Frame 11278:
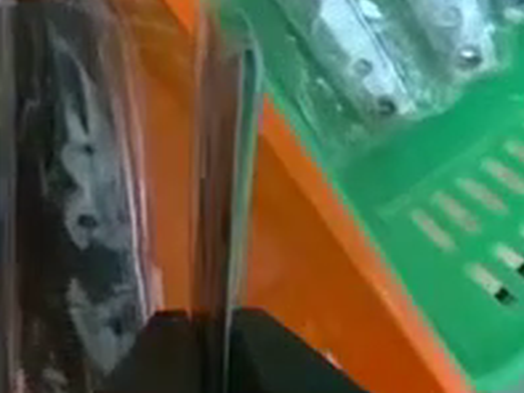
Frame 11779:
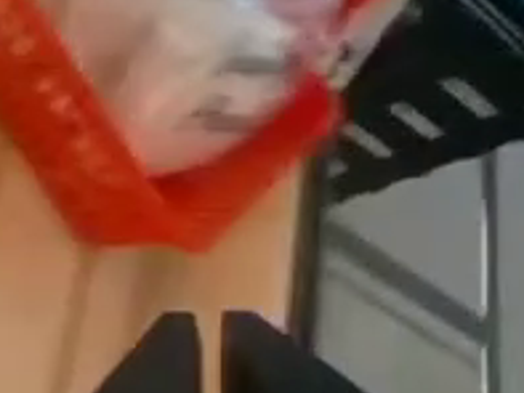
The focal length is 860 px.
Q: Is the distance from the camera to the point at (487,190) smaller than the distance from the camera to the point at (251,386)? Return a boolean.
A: False
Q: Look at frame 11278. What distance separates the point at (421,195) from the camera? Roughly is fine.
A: 22 cm
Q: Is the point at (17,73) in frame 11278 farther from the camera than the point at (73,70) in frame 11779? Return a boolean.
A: False
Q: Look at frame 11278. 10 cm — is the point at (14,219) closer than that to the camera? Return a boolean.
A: False
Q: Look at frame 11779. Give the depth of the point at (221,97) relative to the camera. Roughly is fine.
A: 29 cm
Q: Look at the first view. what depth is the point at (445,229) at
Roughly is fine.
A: 21 cm
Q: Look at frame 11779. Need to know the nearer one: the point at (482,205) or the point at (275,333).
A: The point at (275,333)
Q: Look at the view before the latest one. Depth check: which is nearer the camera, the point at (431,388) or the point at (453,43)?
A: The point at (431,388)
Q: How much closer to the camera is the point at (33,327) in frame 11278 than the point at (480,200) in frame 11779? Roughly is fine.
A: 215 cm
